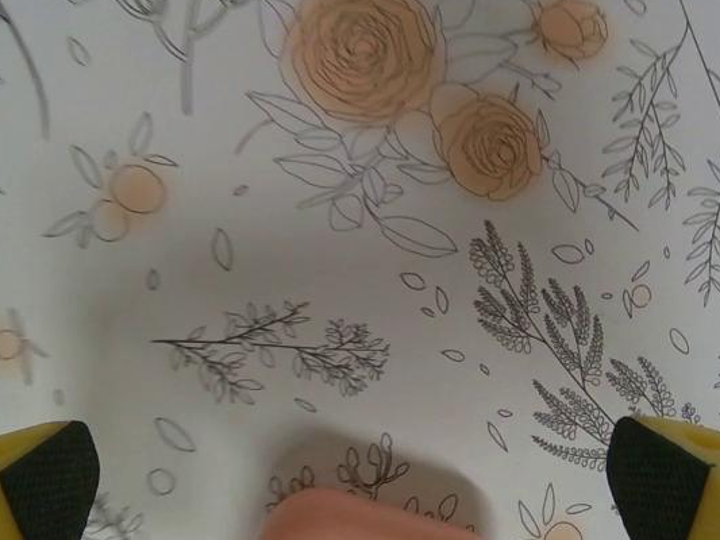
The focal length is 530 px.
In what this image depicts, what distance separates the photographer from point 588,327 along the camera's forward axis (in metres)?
0.141

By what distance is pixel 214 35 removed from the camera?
12.5 centimetres

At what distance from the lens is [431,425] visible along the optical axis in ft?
0.440

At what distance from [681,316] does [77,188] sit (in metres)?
0.159

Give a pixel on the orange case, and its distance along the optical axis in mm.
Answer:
(377, 537), 119 mm

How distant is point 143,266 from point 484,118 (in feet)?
0.304

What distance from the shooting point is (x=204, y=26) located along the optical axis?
12.5cm

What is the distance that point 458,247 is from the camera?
5.31 inches

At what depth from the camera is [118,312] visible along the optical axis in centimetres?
12.2

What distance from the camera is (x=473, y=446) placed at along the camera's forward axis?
0.446 feet

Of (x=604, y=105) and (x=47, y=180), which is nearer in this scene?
(x=47, y=180)

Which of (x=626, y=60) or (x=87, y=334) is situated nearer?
(x=87, y=334)

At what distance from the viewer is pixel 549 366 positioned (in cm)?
13.9

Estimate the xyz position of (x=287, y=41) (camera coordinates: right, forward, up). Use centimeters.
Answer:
(-1.8, 12.8, 5.7)

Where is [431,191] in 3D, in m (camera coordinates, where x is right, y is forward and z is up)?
(0.018, 0.134, 0.020)

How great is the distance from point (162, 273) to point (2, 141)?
0.048m

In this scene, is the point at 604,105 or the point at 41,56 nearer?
the point at 41,56

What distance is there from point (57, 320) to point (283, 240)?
0.056 meters
